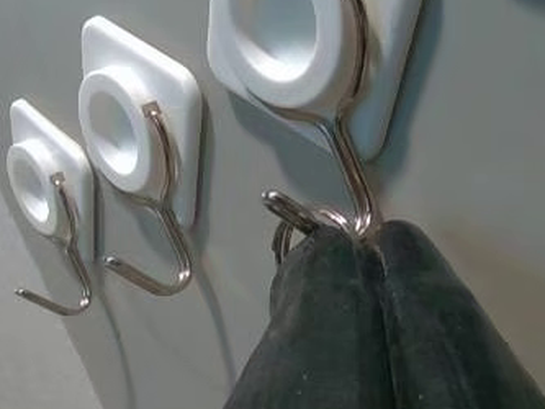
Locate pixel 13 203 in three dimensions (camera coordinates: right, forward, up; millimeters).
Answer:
(-94, 249, 0)

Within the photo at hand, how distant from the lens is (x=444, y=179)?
0.351 feet

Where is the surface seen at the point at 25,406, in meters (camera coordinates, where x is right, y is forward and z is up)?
(-0.133, 0.368, -0.110)

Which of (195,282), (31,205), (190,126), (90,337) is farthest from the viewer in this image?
(90,337)

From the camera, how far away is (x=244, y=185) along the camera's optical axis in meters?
0.145

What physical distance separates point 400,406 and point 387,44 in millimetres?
56

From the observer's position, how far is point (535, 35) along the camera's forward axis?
0.290 ft

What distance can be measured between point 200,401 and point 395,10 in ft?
0.471

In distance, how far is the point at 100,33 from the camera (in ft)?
0.510

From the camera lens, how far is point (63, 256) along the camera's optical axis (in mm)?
229

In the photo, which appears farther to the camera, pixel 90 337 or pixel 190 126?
pixel 90 337

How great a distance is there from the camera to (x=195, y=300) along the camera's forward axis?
18.0 centimetres

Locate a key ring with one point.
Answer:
(280,244)

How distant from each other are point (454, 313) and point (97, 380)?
21.6 centimetres

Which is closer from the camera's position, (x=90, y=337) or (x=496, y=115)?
(x=496, y=115)

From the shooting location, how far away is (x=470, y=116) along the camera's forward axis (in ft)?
0.328

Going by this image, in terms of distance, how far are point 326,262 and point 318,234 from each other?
1.3 centimetres

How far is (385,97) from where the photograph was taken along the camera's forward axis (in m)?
0.103
